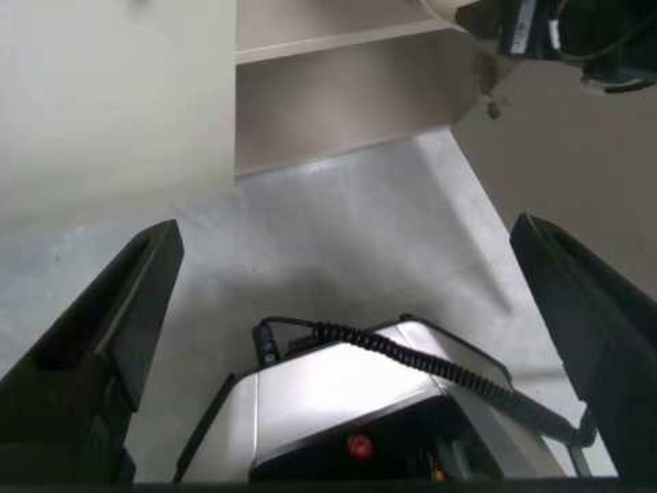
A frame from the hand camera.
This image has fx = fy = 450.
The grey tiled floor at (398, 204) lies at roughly 82 centimetres from the camera.
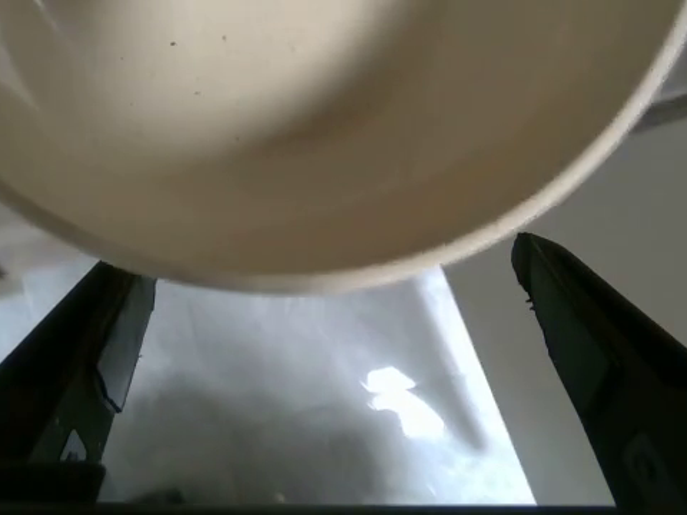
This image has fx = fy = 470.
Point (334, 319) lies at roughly 56 centimetres from the camera.
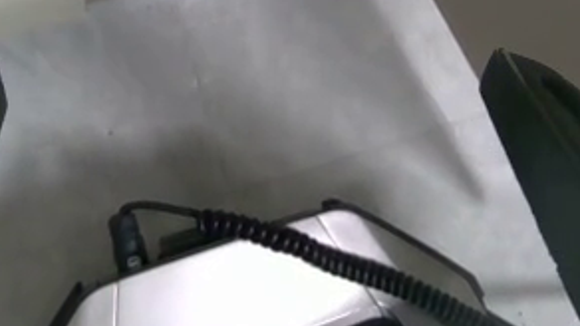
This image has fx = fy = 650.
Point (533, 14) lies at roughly 61 centimetres from the camera.
